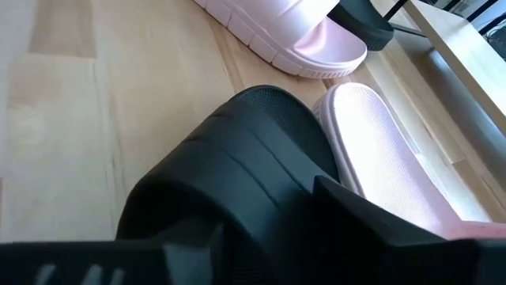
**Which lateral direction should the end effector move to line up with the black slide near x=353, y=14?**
right

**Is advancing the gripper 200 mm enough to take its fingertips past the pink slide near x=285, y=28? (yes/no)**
yes

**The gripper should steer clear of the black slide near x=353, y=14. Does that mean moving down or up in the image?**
down

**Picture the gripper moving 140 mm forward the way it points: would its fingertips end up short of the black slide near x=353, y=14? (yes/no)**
yes

